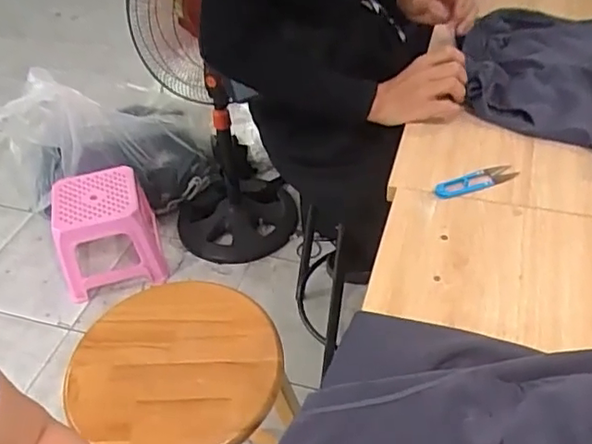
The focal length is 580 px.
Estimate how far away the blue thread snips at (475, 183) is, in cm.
77.1
